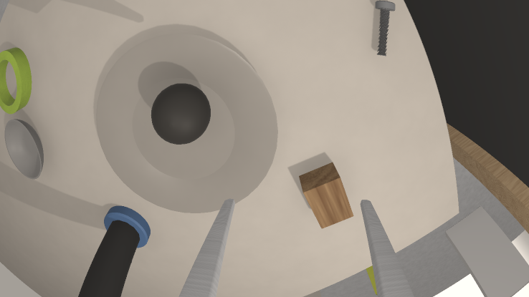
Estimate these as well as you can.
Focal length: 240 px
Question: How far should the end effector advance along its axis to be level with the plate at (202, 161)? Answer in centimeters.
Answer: 14.2 centimeters or so.

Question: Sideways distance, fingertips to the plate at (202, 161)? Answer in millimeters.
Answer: 124 millimeters to the left or so.

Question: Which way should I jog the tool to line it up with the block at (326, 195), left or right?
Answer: Right, no doubt.

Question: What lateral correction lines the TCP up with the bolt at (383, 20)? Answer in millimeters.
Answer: Something like 95 millimeters to the right.

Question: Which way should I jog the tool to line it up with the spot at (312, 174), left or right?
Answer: Easy: right.

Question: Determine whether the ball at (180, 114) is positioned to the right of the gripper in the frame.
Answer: no

